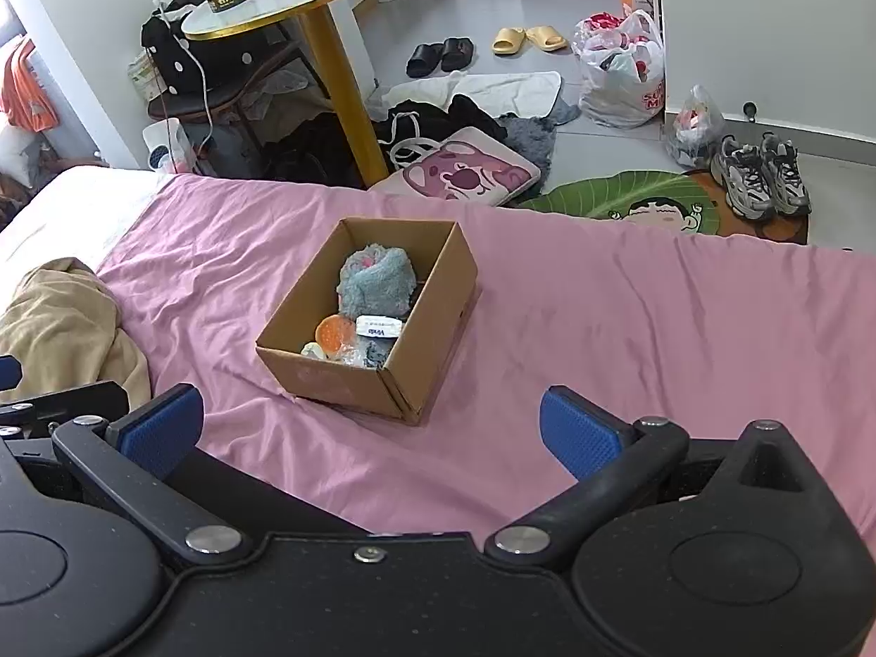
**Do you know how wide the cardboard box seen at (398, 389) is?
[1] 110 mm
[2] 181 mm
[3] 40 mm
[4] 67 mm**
[2] 181 mm

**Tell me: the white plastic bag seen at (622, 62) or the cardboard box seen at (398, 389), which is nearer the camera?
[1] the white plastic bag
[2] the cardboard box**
[2] the cardboard box

